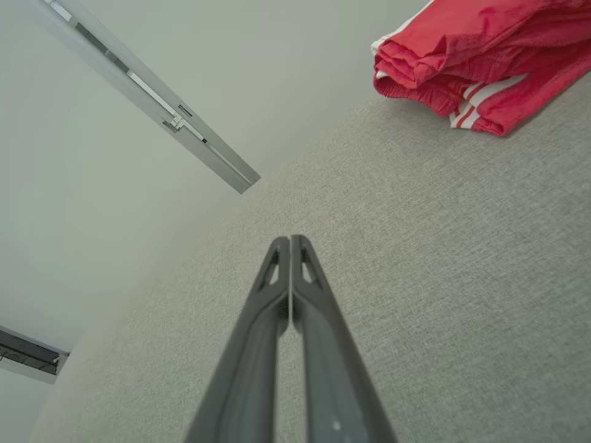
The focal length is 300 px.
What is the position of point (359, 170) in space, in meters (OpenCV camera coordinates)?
(0.062, -0.049, 0.291)

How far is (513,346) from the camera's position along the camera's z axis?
14.3 centimetres

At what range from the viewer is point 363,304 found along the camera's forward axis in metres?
0.20

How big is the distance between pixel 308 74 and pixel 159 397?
0.65 m

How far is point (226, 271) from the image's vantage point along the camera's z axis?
0.34m

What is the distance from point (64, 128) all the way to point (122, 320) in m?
0.50

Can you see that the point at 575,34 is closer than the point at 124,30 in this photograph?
Yes

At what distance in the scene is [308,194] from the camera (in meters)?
0.33

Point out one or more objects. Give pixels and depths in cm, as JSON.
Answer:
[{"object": "garment", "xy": [495, 55], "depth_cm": 19.5}]

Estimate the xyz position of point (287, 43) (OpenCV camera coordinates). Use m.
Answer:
(-0.015, -0.377, 0.637)

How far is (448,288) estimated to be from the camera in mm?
176

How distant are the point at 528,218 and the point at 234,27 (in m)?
0.64

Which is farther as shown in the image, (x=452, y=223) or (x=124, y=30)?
(x=124, y=30)

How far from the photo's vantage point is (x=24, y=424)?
2.639ft

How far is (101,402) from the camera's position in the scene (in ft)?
1.16

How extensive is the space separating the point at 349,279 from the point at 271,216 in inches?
5.90

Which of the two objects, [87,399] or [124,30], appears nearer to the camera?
[87,399]

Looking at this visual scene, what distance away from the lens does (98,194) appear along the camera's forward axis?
0.78 meters
